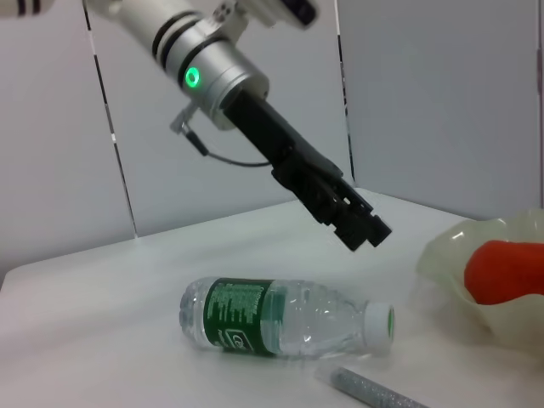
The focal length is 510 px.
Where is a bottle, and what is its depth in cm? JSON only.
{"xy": [269, 318], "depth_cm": 40.4}
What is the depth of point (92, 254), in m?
0.777
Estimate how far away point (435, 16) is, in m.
0.680
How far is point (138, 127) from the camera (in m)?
0.826
